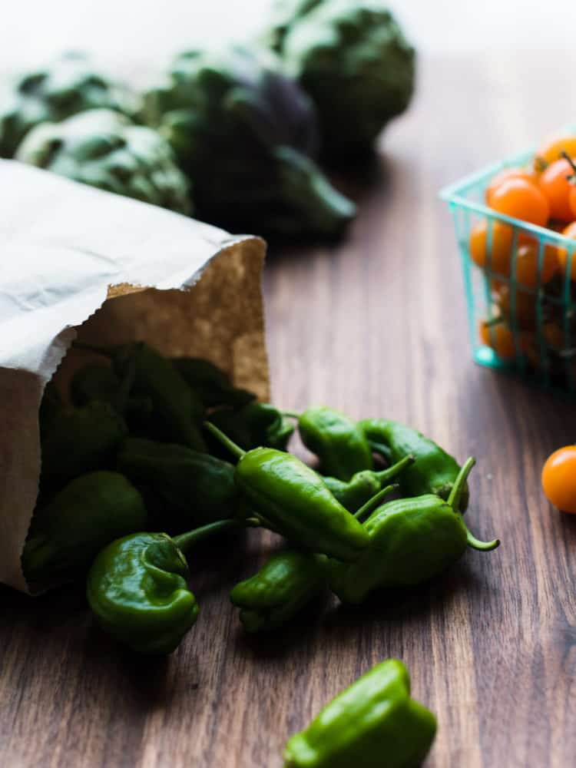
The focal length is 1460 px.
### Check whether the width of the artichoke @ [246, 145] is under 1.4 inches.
No

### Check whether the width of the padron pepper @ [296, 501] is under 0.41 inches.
No

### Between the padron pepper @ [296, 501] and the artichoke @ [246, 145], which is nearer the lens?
padron pepper

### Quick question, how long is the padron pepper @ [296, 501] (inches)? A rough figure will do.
3

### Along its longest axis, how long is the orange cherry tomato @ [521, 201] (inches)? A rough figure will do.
1

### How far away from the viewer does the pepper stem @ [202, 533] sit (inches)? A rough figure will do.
21

